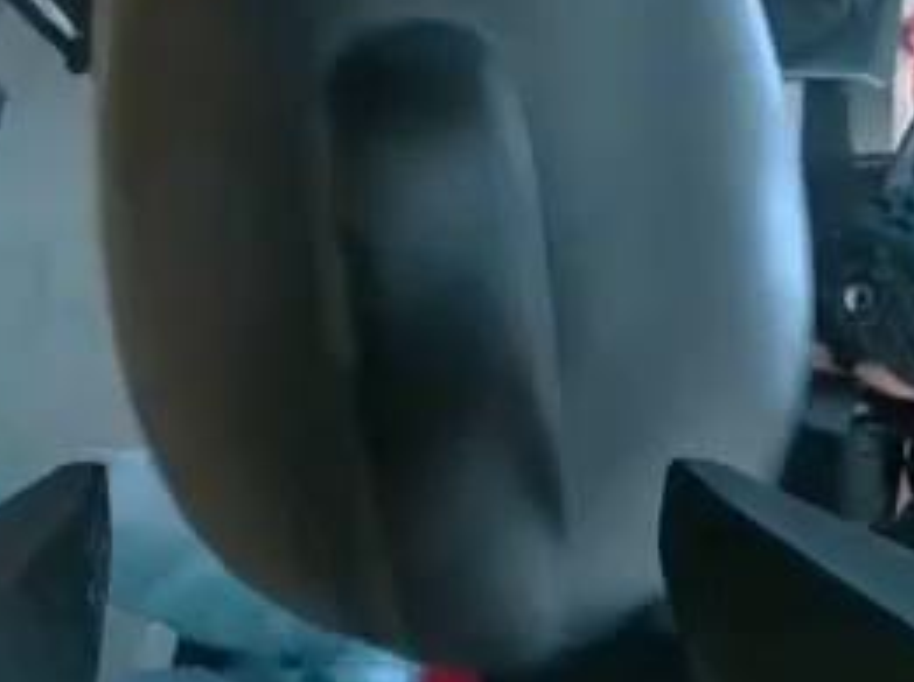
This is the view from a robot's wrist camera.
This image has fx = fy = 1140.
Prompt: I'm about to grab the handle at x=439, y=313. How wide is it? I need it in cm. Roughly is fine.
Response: roughly 2 centimetres

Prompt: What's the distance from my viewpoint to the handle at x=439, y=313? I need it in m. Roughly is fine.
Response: It's 0.13 metres away.

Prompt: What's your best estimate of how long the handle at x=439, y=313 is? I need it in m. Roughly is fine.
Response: My estimate is 0.06 metres.

